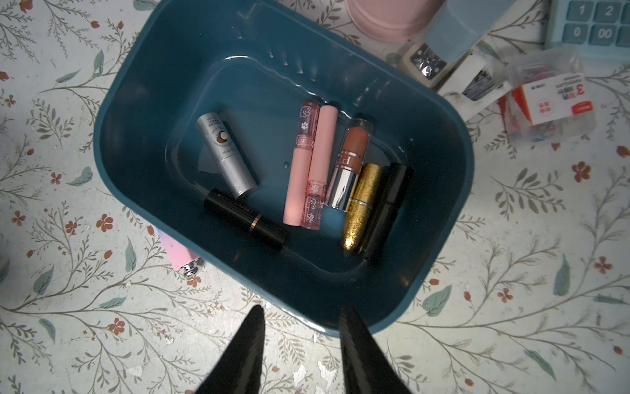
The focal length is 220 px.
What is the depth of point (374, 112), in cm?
18.9
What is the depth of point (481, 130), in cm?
20.7
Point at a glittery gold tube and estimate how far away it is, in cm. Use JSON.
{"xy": [362, 201], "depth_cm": 19.1}
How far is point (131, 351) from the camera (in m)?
0.217
